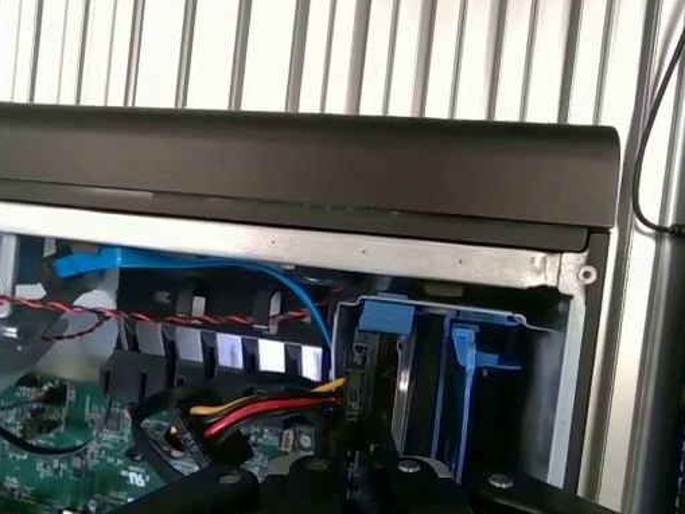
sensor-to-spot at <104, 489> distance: 33.9cm
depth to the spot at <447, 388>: 20.4cm
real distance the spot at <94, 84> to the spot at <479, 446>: 35.0cm
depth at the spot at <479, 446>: 19.9cm
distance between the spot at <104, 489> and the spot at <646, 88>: 41.7cm
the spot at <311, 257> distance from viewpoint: 16.2cm
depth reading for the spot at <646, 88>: 31.1cm
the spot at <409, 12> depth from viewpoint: 34.0cm
